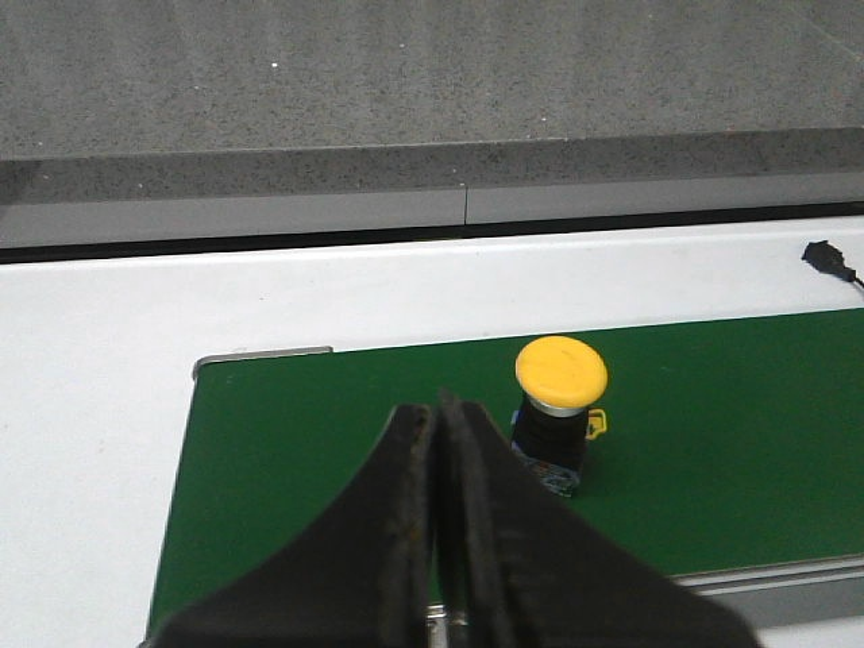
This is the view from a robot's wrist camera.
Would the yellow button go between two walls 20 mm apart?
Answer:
no
